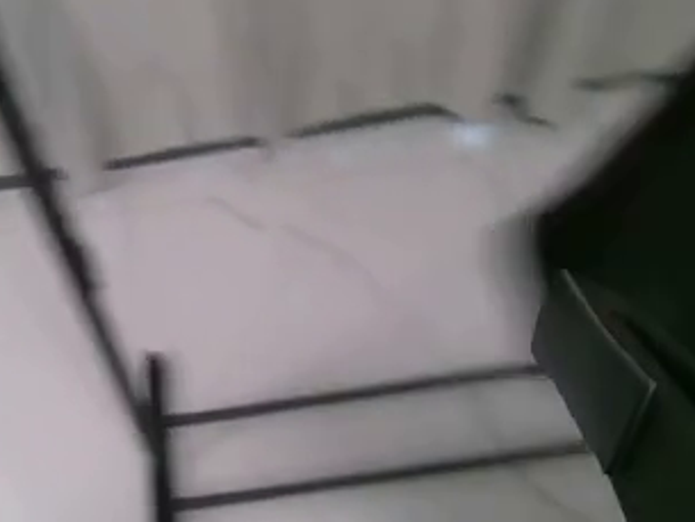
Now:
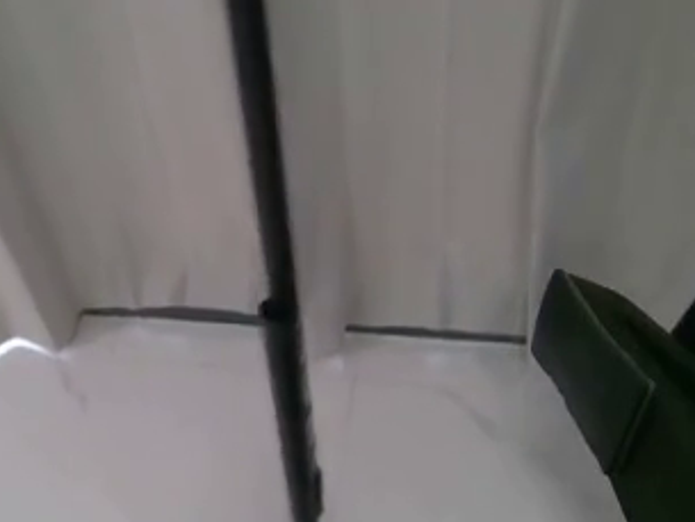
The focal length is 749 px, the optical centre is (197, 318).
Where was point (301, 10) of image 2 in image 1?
out of view
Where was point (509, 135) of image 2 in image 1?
out of view
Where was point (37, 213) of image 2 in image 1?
out of view
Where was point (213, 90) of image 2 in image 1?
out of view
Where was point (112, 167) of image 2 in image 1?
out of view
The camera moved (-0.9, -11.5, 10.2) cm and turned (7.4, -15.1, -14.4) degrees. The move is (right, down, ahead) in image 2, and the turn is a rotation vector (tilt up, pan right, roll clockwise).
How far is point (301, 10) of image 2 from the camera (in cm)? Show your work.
Match in image 1: out of view, so can't triangulate
Estimated depth ≈ 103.8 cm
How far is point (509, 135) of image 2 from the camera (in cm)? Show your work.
Match in image 1: out of view, so can't triangulate
Estimated depth ≈ 114.7 cm
